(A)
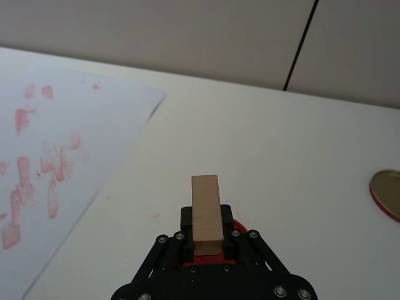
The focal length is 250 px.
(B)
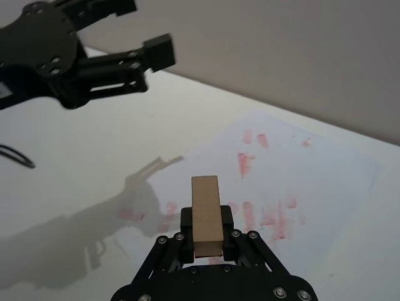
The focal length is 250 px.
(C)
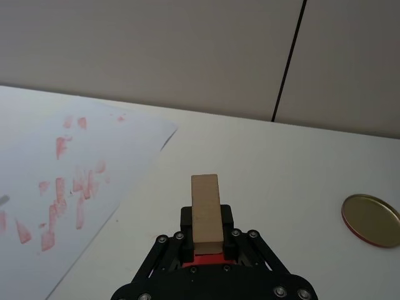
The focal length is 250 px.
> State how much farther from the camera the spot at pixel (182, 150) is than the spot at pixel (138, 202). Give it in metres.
0.055
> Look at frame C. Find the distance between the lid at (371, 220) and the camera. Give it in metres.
0.269
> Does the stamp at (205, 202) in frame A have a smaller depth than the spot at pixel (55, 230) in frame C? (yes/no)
yes
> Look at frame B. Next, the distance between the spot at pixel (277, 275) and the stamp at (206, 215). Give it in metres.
0.059
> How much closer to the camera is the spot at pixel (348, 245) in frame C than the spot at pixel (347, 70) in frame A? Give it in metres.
0.055
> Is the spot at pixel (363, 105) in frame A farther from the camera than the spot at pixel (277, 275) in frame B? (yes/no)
yes
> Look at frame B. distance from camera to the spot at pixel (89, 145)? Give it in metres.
0.395
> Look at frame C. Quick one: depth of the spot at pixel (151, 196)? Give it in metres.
0.295
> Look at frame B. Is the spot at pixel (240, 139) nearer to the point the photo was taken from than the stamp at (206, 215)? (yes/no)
no
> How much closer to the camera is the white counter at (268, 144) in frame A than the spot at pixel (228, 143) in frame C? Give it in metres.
0.076
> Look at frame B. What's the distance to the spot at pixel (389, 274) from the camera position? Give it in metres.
0.219
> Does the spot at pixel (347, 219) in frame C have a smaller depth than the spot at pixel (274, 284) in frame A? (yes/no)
no
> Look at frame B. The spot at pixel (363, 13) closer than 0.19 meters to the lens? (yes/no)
no
